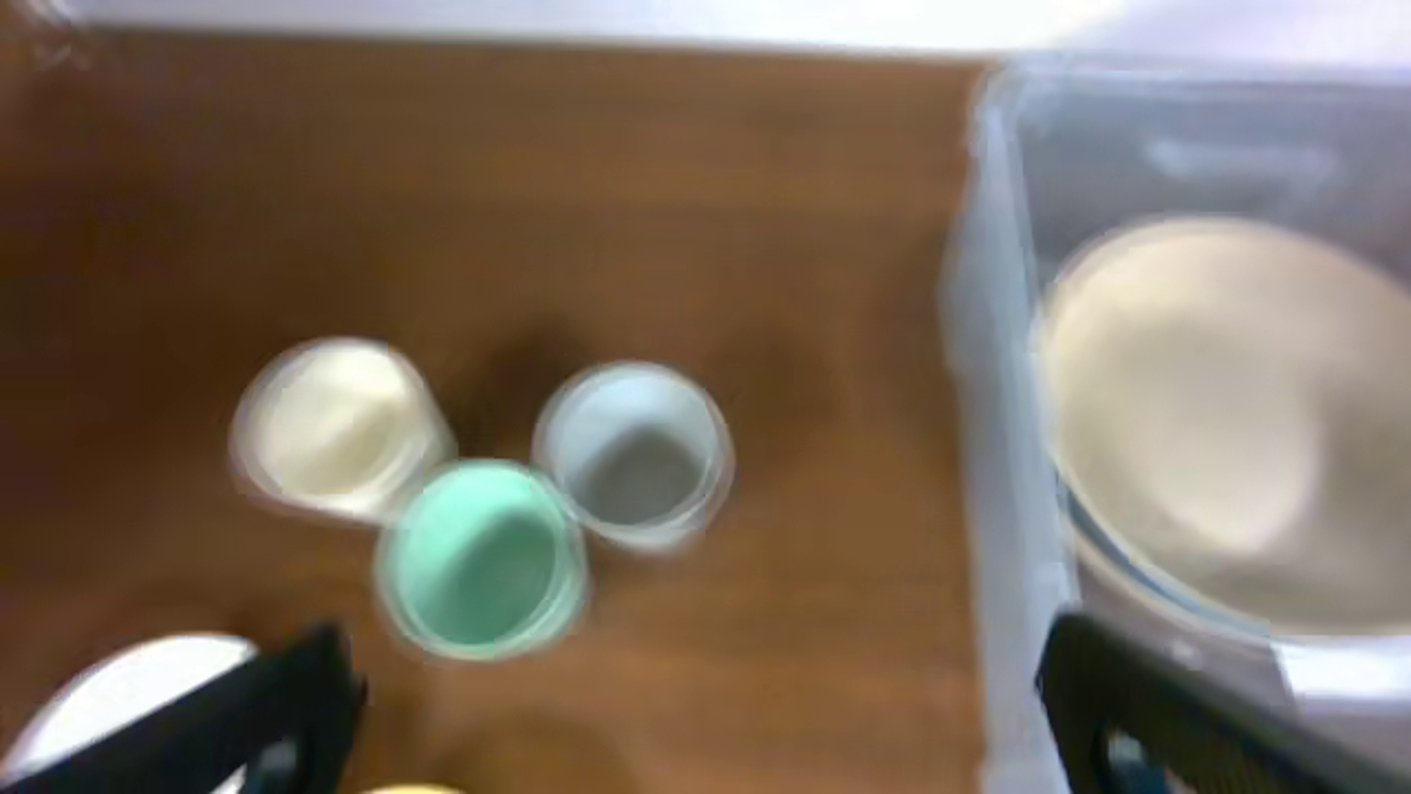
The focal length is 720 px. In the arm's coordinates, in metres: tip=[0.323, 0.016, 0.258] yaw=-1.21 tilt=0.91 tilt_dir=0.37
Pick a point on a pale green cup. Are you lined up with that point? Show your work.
Pale green cup: at (481, 559)
Going straight down, the gripper lands at: (717, 719)
Error right in the picture ~ -0.119 m
Error up in the picture ~ 0.074 m
Picture right, in the arm's axes = (cos(yaw), sin(yaw)) = (cos(-1.21), sin(-1.21)) = (0.353, -0.936)
Picture up, in the arm's axes = (-sin(yaw), cos(yaw)) = (0.936, 0.353)
Move = error right * picture right + error up * picture up = -0.119 * (0.353, -0.936) + 0.074 * (0.936, 0.353) = (0.027, 0.138) m
Goal = tip + move = (0.323, 0.016) + (0.027, 0.138) = (0.350, 0.154) m
Distance to move = sqrt(0.027**2 + 0.138**2) = 0.141 m
Lined up (within 0.02 m)? 0.141 >= 0.02, so no
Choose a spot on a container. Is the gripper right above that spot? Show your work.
Container: at (1114, 144)
Going straight down, the gripper lands at: (717, 719)
Error right in the picture ~ 0.194 m
Error up in the picture ~ 0.252 m
Picture right, in the arm's axes = (cos(yaw), sin(yaw)) = (cos(-1.21), sin(-1.21)) = (0.353, -0.936)
Picture up, in the arm's axes = (-sin(yaw), cos(yaw)) = (0.936, 0.353)
Move = error right * picture right + error up * picture up = 0.194 * (0.353, -0.936) + 0.252 * (0.936, 0.353) = (0.304, -0.093) m
Goal = tip + move = (0.323, 0.016) + (0.304, -0.093) = (0.627, -0.077) m
Distance to move = sqrt(0.304**2 + (-0.093)**2) = 0.318 m
Lined up (within 0.02 m)? 0.318 >= 0.02, so no
